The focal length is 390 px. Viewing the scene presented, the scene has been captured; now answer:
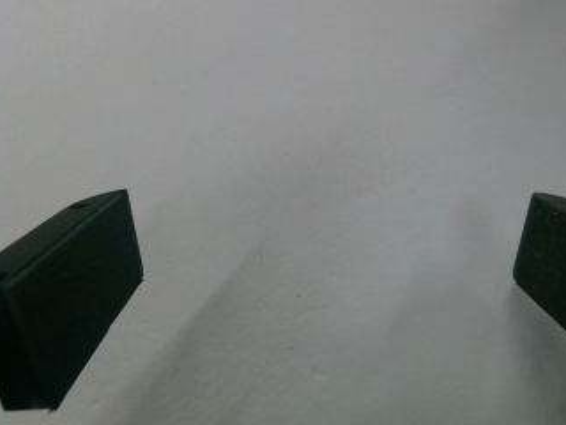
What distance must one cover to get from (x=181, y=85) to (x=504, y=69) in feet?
0.451

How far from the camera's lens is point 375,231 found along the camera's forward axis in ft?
0.399

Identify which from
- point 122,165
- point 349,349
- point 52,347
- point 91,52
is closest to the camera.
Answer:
point 52,347

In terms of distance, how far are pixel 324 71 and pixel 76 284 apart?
0.431 feet

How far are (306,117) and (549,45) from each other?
0.103 m

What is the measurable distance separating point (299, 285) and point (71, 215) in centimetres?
6.5

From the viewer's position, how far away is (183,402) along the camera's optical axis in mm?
106

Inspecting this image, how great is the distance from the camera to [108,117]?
175mm

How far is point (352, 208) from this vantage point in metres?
0.128

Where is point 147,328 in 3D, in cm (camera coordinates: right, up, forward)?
(-4.1, -3.6, 11.9)

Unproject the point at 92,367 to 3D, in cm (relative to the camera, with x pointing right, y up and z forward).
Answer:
(-5.7, -4.6, 11.6)

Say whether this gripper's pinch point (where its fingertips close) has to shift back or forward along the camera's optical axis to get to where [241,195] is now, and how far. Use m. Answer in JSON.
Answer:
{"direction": "forward", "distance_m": 0.028}

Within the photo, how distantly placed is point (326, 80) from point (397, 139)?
0.044m

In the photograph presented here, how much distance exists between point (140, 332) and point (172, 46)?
0.463 ft

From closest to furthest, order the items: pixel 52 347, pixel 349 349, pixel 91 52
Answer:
pixel 52 347, pixel 349 349, pixel 91 52

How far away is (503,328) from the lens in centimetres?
10.0

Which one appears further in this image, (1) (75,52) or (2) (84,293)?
(1) (75,52)

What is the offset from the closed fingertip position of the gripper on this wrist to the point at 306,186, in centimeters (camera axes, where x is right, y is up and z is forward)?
(-0.7, 1.1, 2.5)

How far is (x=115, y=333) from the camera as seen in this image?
121 mm

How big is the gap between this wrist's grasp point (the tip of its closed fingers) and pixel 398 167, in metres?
0.038

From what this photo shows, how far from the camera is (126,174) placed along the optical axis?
155 mm

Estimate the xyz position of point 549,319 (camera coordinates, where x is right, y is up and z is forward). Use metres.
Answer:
(0.071, -0.029, 0.099)

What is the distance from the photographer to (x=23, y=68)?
0.209 meters

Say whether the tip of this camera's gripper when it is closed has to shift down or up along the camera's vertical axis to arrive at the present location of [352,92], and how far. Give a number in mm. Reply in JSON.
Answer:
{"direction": "up", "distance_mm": 51}

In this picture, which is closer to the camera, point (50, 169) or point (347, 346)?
point (347, 346)

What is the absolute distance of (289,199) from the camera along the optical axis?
13.4 cm
